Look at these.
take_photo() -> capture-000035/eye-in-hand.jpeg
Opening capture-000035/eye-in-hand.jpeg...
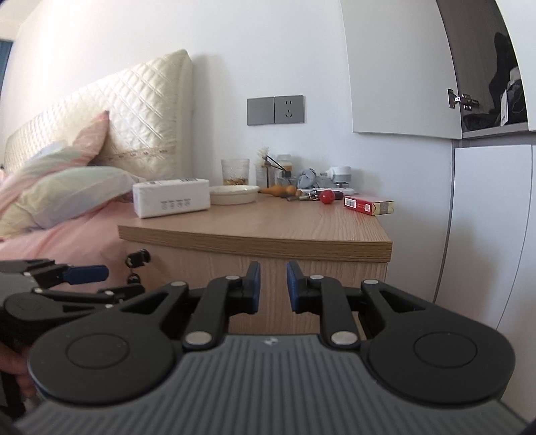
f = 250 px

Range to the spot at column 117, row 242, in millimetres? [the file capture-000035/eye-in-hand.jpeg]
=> 443
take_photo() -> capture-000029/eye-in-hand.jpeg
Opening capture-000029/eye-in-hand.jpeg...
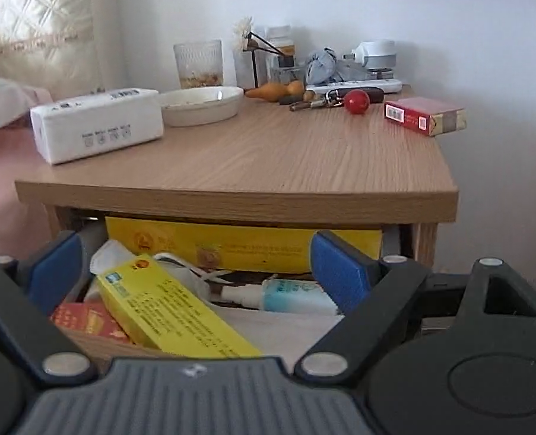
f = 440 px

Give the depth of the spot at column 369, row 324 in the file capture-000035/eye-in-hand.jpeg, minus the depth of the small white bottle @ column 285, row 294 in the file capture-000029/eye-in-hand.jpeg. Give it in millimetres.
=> -315
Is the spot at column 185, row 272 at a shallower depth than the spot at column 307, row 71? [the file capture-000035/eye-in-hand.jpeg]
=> Yes
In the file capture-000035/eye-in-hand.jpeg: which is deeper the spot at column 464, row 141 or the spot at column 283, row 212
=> spot at column 464, row 141
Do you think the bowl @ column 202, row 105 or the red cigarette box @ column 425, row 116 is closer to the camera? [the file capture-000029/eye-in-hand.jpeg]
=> red cigarette box
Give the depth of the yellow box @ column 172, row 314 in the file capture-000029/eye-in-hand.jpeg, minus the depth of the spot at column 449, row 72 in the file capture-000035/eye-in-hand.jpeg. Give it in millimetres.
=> -204
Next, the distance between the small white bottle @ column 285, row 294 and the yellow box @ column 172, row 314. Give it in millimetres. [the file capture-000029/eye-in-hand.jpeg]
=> 106
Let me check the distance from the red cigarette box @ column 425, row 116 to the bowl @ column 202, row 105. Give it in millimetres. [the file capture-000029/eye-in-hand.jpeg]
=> 266
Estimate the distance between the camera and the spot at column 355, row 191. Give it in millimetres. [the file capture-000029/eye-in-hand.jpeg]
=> 314
